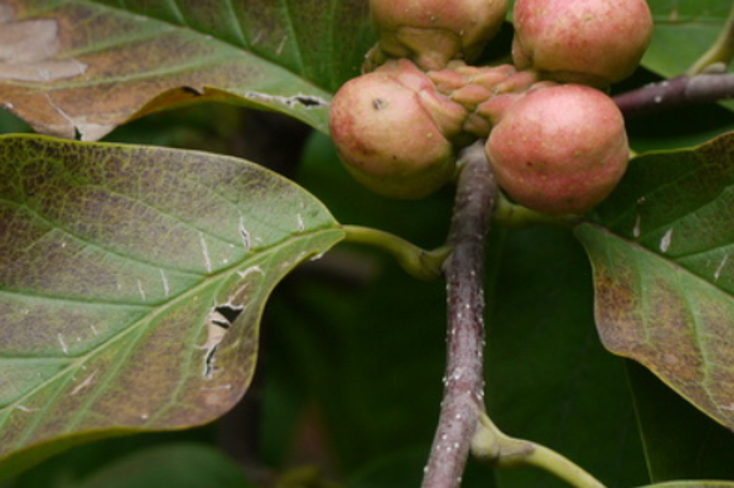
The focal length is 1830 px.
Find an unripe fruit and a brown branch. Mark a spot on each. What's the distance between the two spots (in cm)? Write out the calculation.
Unripe fruit: pixel (559, 148), depth ≈ 19.5 cm
Brown branch: pixel (465, 322), depth ≈ 19.9 cm
Offset in the image plane ≈ 2.2 cm
Depth offset = 19.9 - 19.5 = 0.4 cm
Straight-line distance = √(offset in the image plane² + depth offset²) = √(2.2² + 0.4²) = 2.2 cm
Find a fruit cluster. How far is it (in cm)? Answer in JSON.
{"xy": [504, 99], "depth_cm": 20.6}
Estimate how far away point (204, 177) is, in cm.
20.3
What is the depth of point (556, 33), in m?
0.202
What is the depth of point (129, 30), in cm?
22.9
